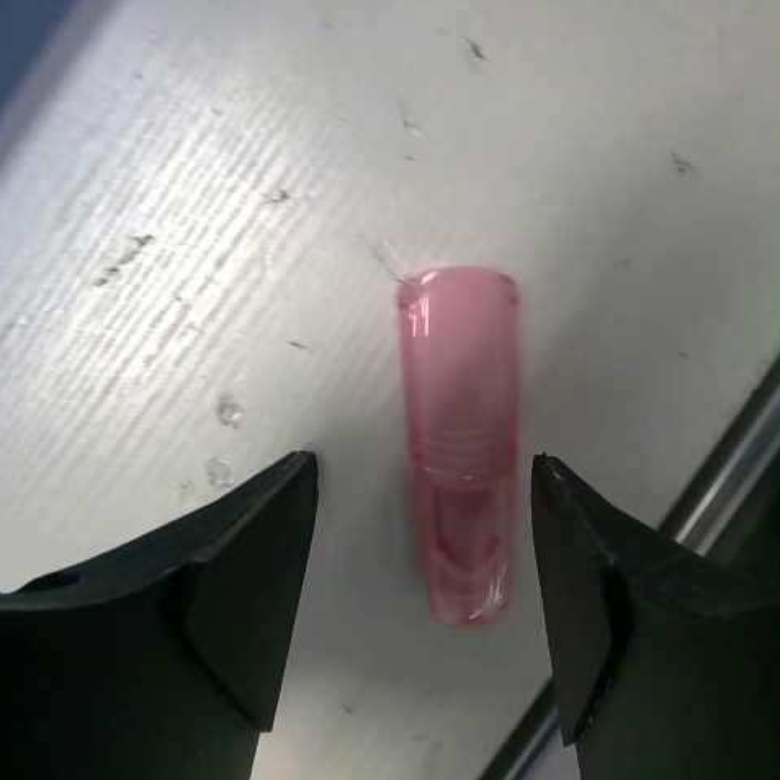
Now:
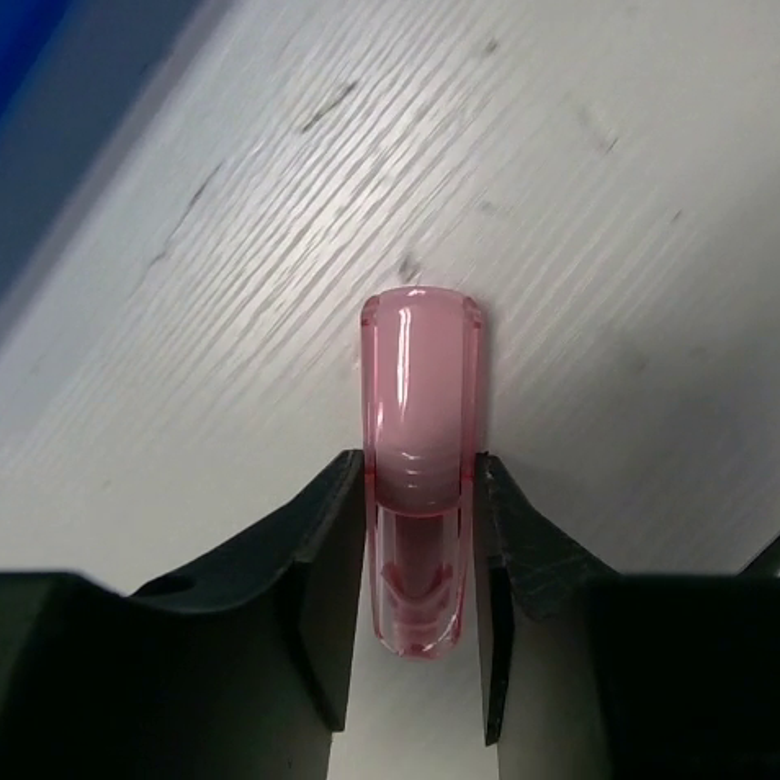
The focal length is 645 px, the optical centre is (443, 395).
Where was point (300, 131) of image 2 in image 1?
[96, 285]
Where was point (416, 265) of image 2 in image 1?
[232, 403]
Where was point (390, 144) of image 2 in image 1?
[192, 292]
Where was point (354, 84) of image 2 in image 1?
[148, 236]
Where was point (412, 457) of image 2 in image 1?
moved
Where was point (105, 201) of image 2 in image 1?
out of view
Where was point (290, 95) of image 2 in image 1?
[81, 250]
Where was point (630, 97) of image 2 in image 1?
[419, 234]
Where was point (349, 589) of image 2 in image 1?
on the gripper
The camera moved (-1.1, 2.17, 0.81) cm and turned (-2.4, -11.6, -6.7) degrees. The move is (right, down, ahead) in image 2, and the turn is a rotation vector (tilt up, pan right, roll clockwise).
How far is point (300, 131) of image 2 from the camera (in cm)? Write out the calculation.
In image 1: (96, 285)
Lens distortion: small
With the camera's turn undone = (96, 285) rotated by (2.4, 11.6, 6.7) degrees = (262, 237)
Shift in y = 237 − 131 = 106 px
Pixels from centre = 237 − 395 = -158 px
Depth = (focal length × move down − pixels from centre × move ahead) ÷ shift = (645 × 2.17 − (-158) × 0.81) ÷ 106 = (1399.65 − (-127.98)) ÷ 106 = 1527.63 ÷ 106 = 14.4 cm
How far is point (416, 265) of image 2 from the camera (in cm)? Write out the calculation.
In image 1: (232, 403)
Lens distortion: small
With the camera's turn undone = (232, 403) rotated by (2.4, 11.6, 6.7) degrees = (371, 360)
Shift in y = 360 − 265 = 95 px
Pixels from centre = 360 − 395 = -35 px
Depth = (focal length × move down − pixels from centre × move ahead) ÷ shift = (645 × 2.17 − (-35) × 0.81) ÷ 95 = (1399.65 − (-28.35)) ÷ 95 = 1428 ÷ 95 = 15.0 cm
